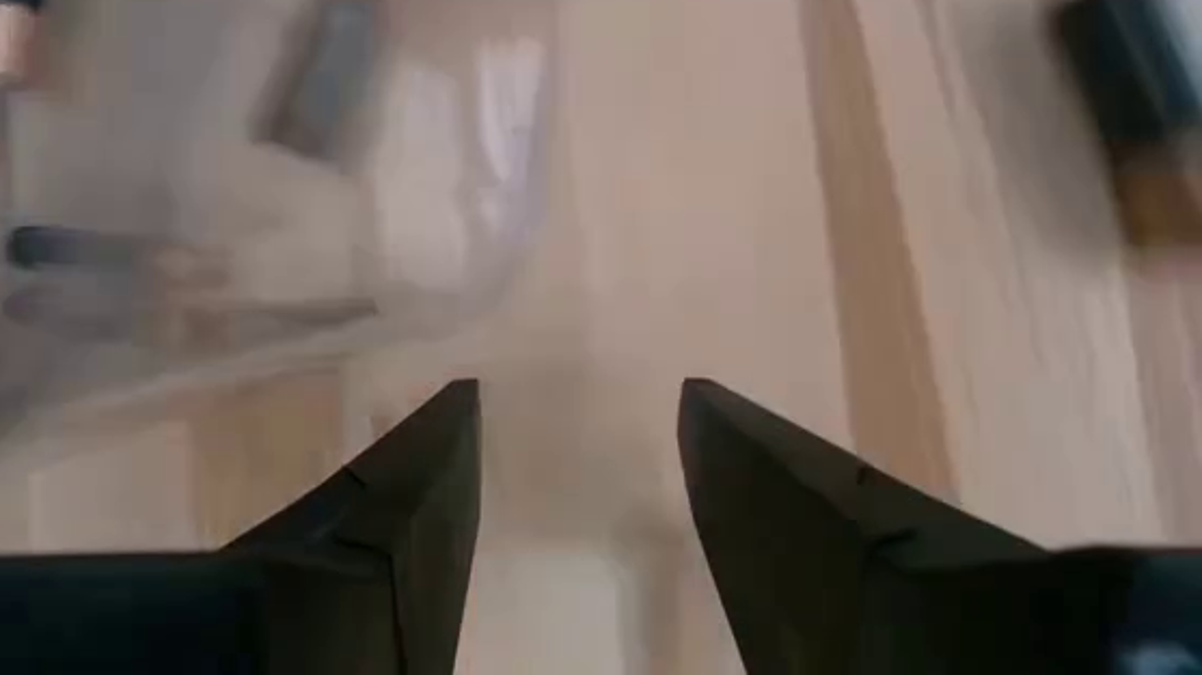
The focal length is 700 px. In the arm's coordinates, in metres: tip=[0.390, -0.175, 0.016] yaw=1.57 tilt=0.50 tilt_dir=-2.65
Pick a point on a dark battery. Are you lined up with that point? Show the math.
Dark battery: at (1127, 29)
Where the gripper would land: (612, 396)
Error right in the picture ≈ 0.083 m
Error up in the picture ≈ 0.061 m
Picture right, in the arm's axes = (cos(yaw), sin(yaw)) = (cos(1.57), sin(1.57)) = (0.001, 1.000)
Picture up, in the arm's axes = (-sin(yaw), cos(yaw)) = (-1.000, 0.001)
Move = error right × picture right + error up × picture up = 0.083 × (0.001, 1.000) + 0.061 × (-1.000, 0.001) = (-0.061, 0.083) m
New position = tip + move = (0.390, -0.175) + (-0.061, 0.083) = (0.329, -0.092) m
Length of the move = √((-0.061)² + 0.083²) = 0.103 m
Lined up (within 0.02 m)? 0.103 ≥ 0.02, so no
